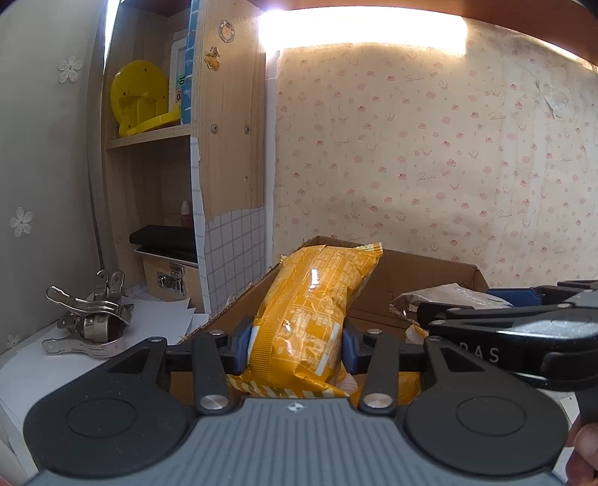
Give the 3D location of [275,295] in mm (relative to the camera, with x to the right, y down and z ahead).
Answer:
(-10, 22, 143)

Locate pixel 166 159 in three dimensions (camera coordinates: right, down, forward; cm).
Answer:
(-21.9, -16.0, 42.2)

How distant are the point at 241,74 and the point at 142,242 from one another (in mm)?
277

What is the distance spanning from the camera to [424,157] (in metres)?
0.289

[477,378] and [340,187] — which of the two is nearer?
[477,378]

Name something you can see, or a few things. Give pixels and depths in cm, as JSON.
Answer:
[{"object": "open cardboard box", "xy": [422, 273], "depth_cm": 32.7}, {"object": "small latched box", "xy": [168, 277], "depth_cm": 38.5}, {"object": "foil packet", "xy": [449, 295], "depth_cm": 16.6}, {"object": "yellow snack bag", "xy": [314, 310], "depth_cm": 12.4}]

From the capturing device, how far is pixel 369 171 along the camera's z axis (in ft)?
1.053

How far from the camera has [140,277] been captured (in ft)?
1.387

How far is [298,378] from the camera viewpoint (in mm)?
103

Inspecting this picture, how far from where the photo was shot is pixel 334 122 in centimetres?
31.7

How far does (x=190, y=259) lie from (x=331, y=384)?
0.300 meters

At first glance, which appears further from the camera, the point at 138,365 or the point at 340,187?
the point at 340,187

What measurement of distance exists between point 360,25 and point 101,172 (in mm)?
419

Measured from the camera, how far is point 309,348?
4.35 inches

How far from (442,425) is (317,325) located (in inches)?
3.02

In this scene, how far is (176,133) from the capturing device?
0.851 ft

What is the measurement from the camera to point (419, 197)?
30.6 cm

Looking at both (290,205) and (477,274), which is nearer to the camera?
(477,274)
